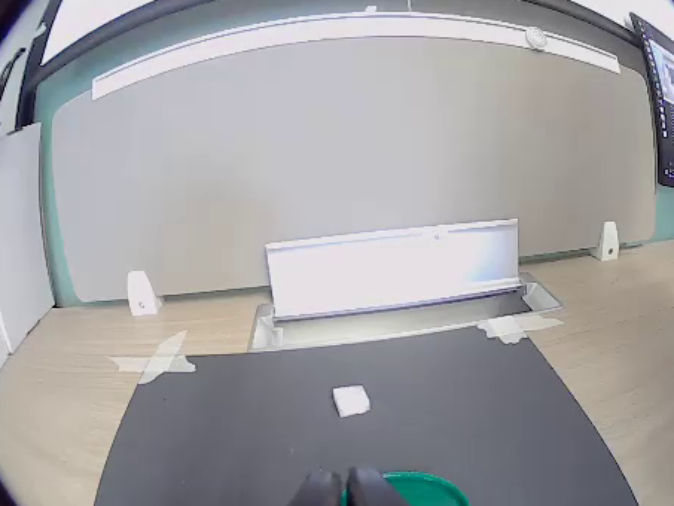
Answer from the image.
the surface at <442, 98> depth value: 18 in
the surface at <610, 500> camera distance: 6 in
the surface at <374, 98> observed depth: 18 in
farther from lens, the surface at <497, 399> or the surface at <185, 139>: the surface at <185, 139>
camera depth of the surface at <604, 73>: 17 in
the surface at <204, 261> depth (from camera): 20 in
